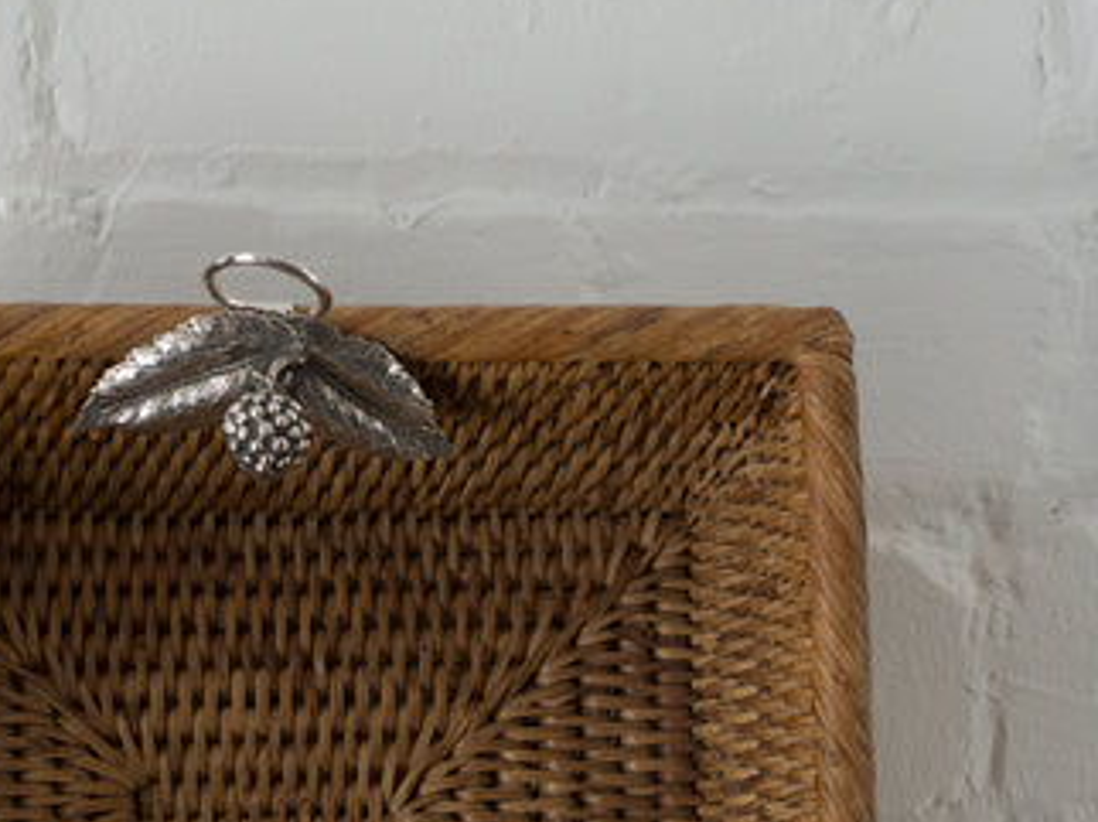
The metal ring near column 274, row 267 length, in inches? Reply in plain English.
I'd guess 1.0 in.
How long is the sterling silver leaf near column 189, row 370, as best you can tell, in inches? Reply in plain English.
It's about 1.9 in long.
Please work out how wide the sterling silver leaf near column 189, row 370 is. I need it in inches. Reply in plain English.
I'd estimate 0.7 in.
What's the z-distance of the metal ring near column 274, row 267 from the camera, in inches? Reply in plain English.
Roughly 20.8 in from the viewpoint.
What depth does the camera see the sterling silver leaf near column 189, row 370 at, in inches? Reply in plain English.
I'd say 19.9 in.
